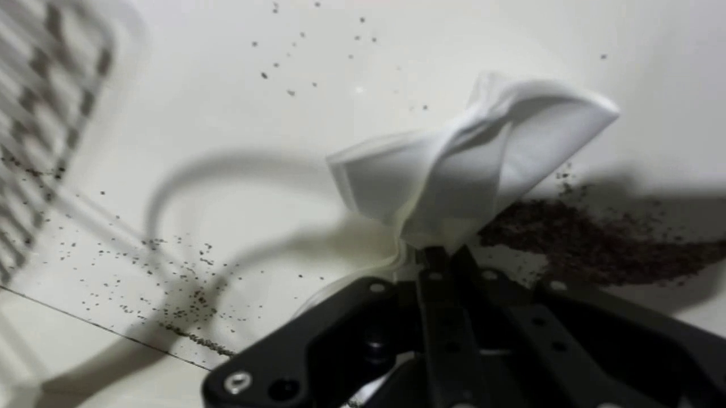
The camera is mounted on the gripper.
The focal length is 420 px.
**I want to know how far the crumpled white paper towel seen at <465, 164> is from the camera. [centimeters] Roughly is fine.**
I'd estimate 13 cm.

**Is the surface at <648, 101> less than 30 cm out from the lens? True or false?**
True.

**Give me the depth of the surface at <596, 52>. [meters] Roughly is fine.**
That's 0.13 m.

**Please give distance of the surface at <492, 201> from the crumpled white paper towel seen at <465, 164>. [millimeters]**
About 18 mm.

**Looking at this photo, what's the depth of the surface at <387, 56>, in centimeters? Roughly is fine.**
I'd say 13 cm.

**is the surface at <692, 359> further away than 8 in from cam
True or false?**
False.

